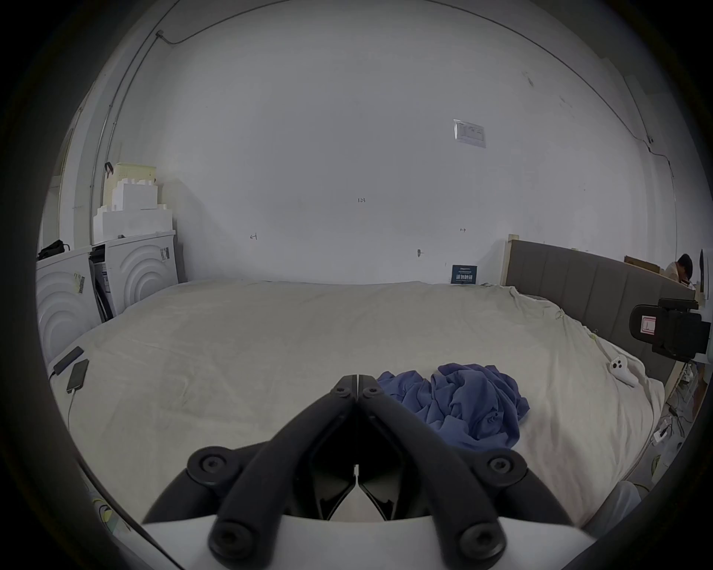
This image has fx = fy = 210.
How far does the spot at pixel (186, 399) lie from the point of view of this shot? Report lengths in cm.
About 28.1 cm.
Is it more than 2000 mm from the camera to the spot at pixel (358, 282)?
nope
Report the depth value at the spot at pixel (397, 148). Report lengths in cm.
About 101.4 cm from the camera.
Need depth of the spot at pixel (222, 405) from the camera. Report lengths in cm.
Somewhere near 29.5 cm.
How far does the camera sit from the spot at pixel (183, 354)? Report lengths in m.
About 0.407 m.
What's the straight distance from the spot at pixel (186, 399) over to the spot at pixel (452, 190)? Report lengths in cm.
Approximately 142.2 cm.
